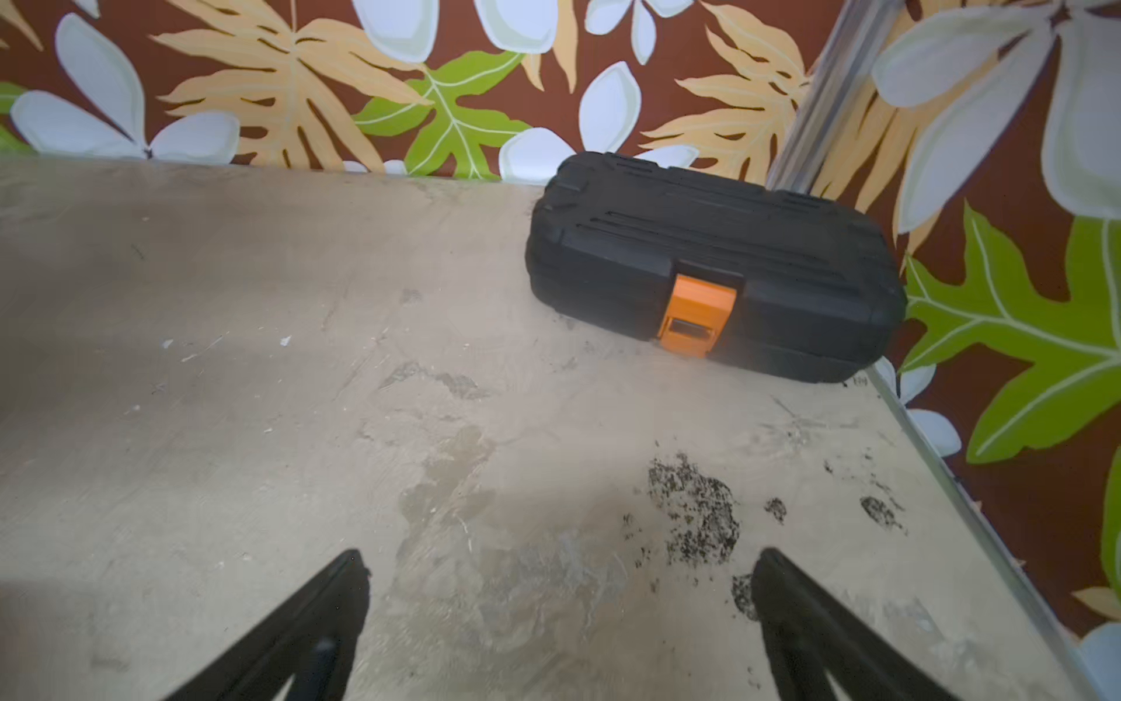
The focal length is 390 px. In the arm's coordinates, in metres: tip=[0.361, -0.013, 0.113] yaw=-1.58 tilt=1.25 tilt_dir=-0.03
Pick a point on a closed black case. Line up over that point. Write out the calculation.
Closed black case: at (710, 267)
Spot straight below the gripper: (543, 659)
Error right in the image ~ 0.093 m
Error up in the image ~ 0.171 m
Image right, in the arm's axes = (cos(yaw), sin(yaw)) = (cos(-1.58), sin(-1.58)) = (-0.009, -1.000)
Image up, in the arm's axes = (-sin(yaw), cos(yaw)) = (1.000, -0.009)
Move = error right * image right + error up * image up = 0.093 * (-0.009, -1.000) + 0.171 * (1.000, -0.009) = (0.170, -0.095) m
New position = tip + move = (0.361, -0.013) + (0.170, -0.095) = (0.531, -0.108) m
Distance to move = sqrt(0.170**2 + (-0.095)**2) = 0.195 m
Already lined up (within 0.02 m)? 0.195 >= 0.02, so no
